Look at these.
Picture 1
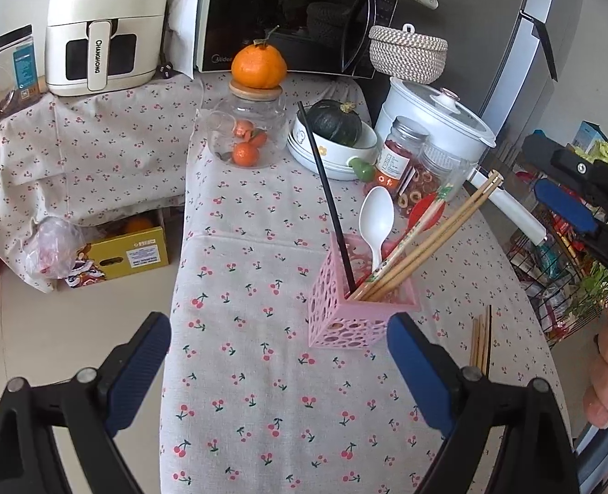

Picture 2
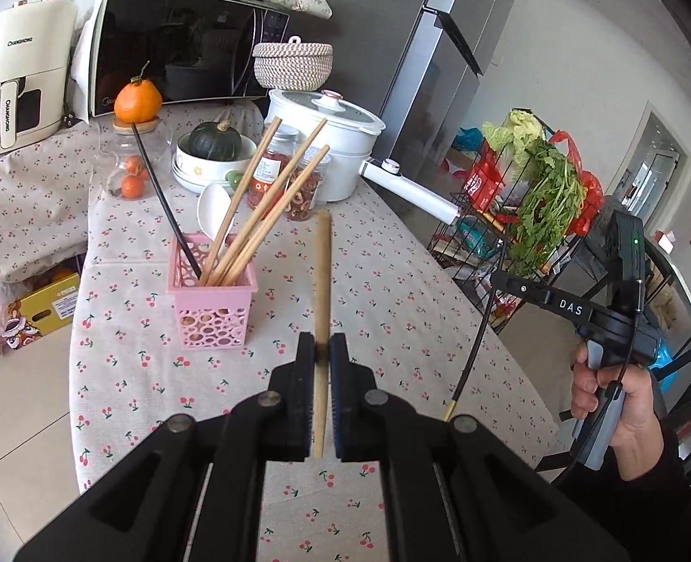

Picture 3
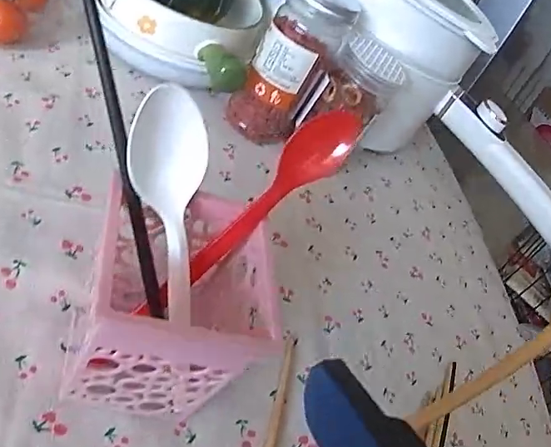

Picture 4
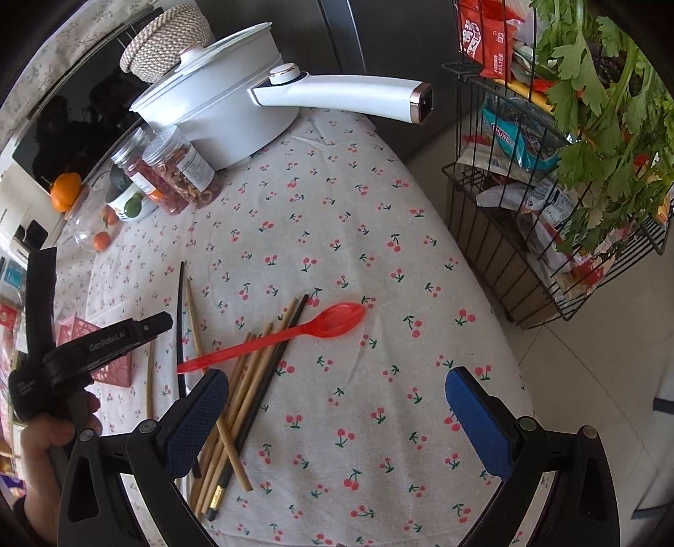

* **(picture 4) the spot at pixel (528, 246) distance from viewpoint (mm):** 283
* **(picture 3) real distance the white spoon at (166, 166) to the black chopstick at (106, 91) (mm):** 44
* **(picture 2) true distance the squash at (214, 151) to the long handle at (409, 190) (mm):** 357
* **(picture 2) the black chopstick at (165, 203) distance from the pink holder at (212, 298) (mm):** 100
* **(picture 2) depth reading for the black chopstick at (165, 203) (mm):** 221
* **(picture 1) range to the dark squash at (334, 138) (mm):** 435
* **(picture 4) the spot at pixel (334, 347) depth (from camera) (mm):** 204
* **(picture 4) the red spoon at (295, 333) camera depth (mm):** 204
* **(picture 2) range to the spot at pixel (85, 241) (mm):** 433
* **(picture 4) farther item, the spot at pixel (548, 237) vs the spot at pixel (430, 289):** spot at pixel (548, 237)
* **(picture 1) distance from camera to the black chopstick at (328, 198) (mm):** 237
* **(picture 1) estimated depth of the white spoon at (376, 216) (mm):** 248
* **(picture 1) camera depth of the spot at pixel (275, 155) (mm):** 481
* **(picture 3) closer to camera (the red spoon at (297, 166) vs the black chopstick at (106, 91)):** black chopstick
